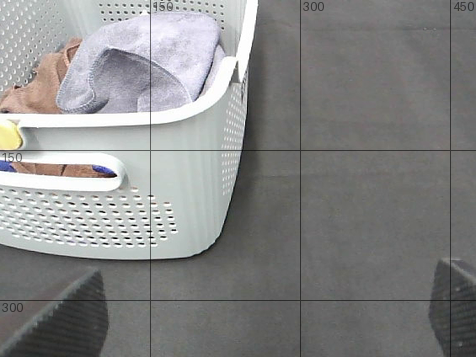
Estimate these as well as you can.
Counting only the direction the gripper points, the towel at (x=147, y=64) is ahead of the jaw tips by 337 mm.
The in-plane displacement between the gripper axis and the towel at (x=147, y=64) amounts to 115 mm to the left and 35 mm up.
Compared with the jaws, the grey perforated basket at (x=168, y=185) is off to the left.
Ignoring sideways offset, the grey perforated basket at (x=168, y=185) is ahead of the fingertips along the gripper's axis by 183 mm.
